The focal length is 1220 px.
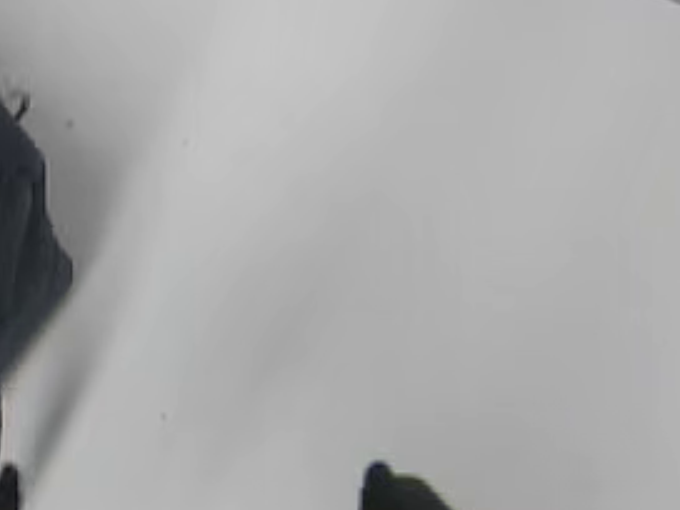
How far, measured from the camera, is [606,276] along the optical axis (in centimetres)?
53.8

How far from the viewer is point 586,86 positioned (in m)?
0.565

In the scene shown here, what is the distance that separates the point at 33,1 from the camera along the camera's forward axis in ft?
1.753

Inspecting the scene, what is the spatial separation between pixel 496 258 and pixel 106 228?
16.6cm

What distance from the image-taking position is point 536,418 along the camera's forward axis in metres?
0.513

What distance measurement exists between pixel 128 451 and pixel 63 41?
183 mm

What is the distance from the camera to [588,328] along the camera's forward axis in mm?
529

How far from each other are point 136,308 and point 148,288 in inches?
0.40

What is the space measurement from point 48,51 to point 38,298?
0.133 m

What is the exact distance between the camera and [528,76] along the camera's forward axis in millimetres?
562

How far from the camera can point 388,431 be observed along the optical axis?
1.644ft

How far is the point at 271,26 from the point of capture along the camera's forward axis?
549mm

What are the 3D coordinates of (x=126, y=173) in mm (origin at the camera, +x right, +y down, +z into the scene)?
(-91, -35, 517)

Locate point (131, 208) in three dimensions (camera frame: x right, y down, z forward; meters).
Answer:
(-0.088, -0.020, 0.512)

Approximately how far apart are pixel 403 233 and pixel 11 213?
0.203m

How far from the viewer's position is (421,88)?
55.2 cm

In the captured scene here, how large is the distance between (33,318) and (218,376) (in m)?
0.081

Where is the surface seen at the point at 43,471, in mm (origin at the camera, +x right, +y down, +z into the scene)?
(-117, 85, 472)
